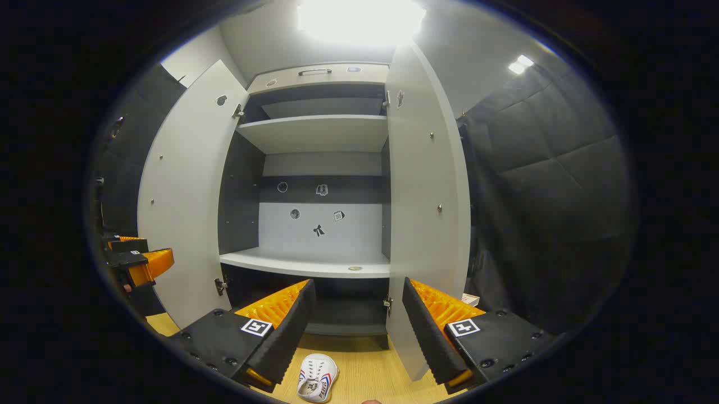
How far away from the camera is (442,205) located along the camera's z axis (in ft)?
0.53

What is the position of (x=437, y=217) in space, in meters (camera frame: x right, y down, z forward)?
(0.079, 0.013, 0.174)

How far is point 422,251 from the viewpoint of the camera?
20.8 cm

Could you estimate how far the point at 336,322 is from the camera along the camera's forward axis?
0.38 m

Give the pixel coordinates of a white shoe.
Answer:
(317, 377)

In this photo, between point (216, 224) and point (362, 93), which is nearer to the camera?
point (216, 224)

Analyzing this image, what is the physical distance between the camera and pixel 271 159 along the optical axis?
0.64 meters

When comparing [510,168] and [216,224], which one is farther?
[510,168]

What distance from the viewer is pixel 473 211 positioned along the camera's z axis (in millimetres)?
702

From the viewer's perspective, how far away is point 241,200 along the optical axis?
0.48m

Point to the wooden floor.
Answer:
(365, 370)

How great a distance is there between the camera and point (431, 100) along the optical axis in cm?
16.8

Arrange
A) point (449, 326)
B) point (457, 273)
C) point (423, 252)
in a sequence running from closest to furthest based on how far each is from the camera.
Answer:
point (449, 326)
point (457, 273)
point (423, 252)

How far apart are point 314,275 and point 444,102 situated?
1.335ft

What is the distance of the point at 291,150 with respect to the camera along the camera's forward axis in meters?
0.62

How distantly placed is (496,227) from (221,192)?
1.07 m

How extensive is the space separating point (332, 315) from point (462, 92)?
1512 millimetres

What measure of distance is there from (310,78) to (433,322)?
705 mm

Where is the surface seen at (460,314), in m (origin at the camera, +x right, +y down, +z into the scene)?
(0.060, 0.073, 0.077)
